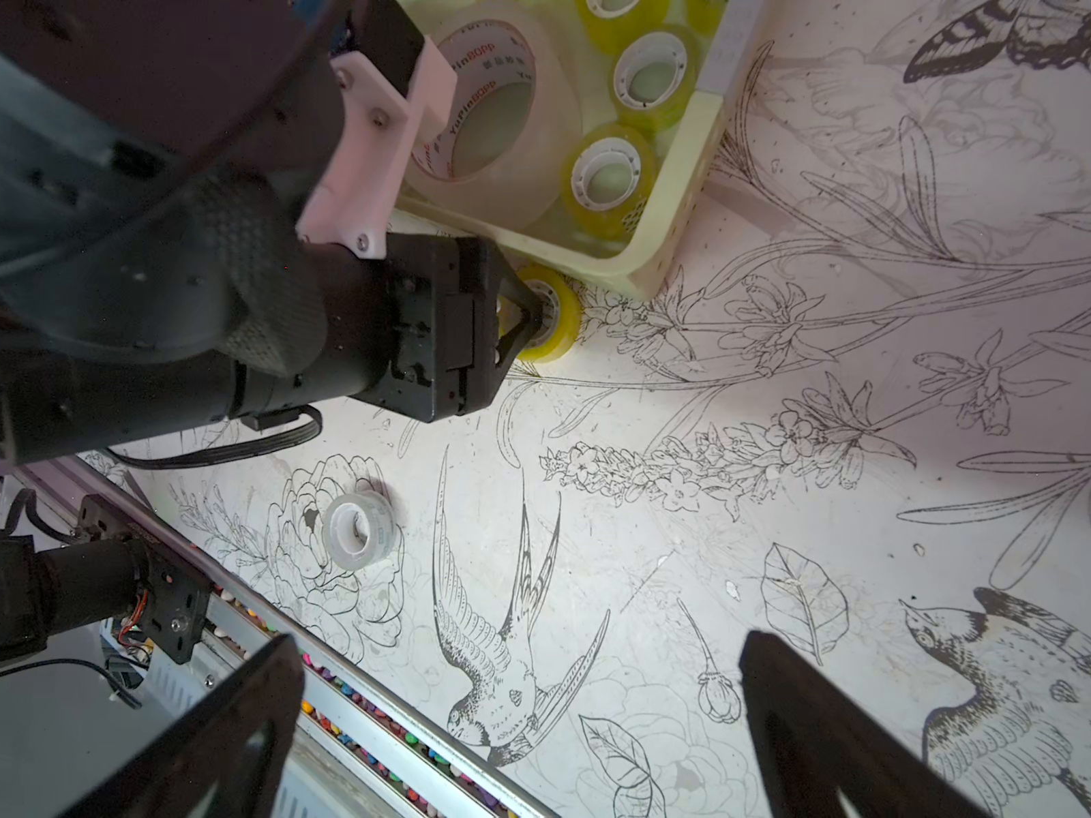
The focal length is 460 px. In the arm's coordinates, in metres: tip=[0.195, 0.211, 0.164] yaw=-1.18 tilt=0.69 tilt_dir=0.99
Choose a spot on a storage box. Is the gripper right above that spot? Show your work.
Storage box: at (696, 157)
Where the gripper would land: (654, 534)
Error right in the picture ≈ 0.031 m
Error up in the picture ≈ 0.134 m
Picture right, in the arm's axes = (cos(yaw), sin(yaw)) = (cos(-1.18), sin(-1.18)) = (0.381, -0.925)
Picture up, in the arm's axes = (-sin(yaw), cos(yaw)) = (0.925, 0.381)
Move = error right × picture right + error up × picture up = 0.031 × (0.381, -0.925) + 0.134 × (0.925, 0.381) = (0.136, 0.022) m
New position = tip + move = (0.195, 0.211) + (0.136, 0.022) = (0.331, 0.233) m
Length of the move = √(0.136² + 0.022²) = 0.138 m
Lined up (within 0.02 m)? 0.138 ≥ 0.02, so no
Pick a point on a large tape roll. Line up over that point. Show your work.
Large tape roll: at (547, 142)
Where the gripper would land: (654, 534)
Error right in the picture ≈ -0.042 m
Error up in the picture ≈ 0.184 m
Picture right, in the arm's axes = (cos(yaw), sin(yaw)) = (cos(-1.18), sin(-1.18)) = (0.381, -0.925)
Picture up, in the arm's axes = (-sin(yaw), cos(yaw)) = (0.925, 0.381)
Move = error right × picture right + error up × picture up = -0.042 × (0.381, -0.925) + 0.184 × (0.925, 0.381) = (0.154, 0.109) m
New position = tip + move = (0.195, 0.211) + (0.154, 0.109) = (0.349, 0.320) m
Length of the move = √(0.154² + 0.109²) = 0.189 m
Lined up already (within 0.02 m)? 0.189 ≥ 0.02, so no
